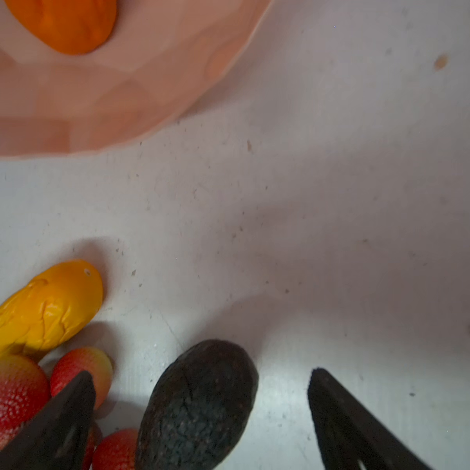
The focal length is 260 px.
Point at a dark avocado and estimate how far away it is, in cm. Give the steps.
Pixel: (195, 418)
Edges: (151, 394), (244, 428)
Apparent size = sqrt((244 - 151)^2 + (428 - 394)^2) = 99 px
Physical size: about 4.9 cm
Distance = focal length * physical size / apparent size = 260 * 4.9 / 99 = 12.9 cm
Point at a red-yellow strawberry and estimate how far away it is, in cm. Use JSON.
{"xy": [10, 390], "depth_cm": 15.3}
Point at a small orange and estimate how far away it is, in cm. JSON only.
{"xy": [73, 25], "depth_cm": 16.8}
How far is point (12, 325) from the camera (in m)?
0.164
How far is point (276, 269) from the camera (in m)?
0.164
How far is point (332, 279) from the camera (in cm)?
15.5
